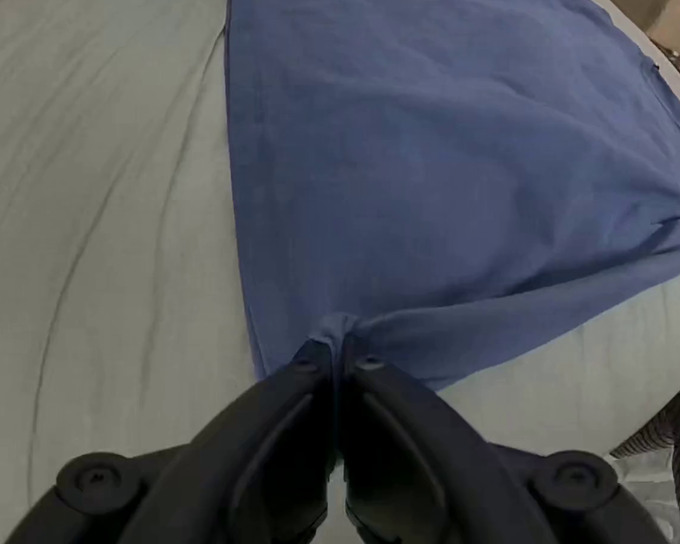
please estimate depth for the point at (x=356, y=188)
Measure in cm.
17.2 cm

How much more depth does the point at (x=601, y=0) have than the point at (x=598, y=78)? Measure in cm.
18.9 cm

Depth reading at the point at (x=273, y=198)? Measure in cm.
16.2 cm

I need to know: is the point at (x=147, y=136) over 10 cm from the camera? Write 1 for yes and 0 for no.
1

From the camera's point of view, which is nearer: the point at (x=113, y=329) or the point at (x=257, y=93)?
The point at (x=113, y=329)

